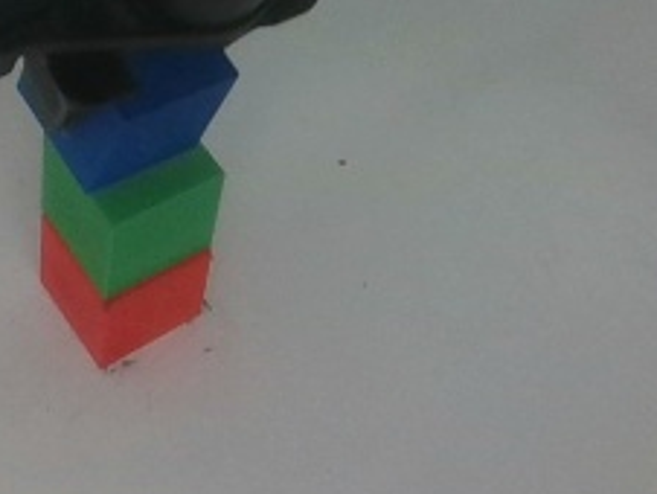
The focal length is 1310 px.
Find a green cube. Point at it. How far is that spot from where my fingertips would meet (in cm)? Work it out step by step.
Where the fingertips would meet: at (349, 401), depth ≈ 11.9 cm
Green cube: at (135, 228), depth ≈ 47.7 cm
Ahead = object depth - fingertip depth = 47.7 - 11.9 = 35.8 cm
Right of the fingertips ≈ -6.6 cm
Down from the fingertips ≈ 2.3 cm
Total distance = sqrt(ahead^2 + right^2 + down^2) = sqrt(35.8^2 + (-6.6)^2 + 2.3^2) = 36.5 cm
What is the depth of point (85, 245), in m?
0.50
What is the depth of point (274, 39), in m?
0.67
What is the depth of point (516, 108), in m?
0.65
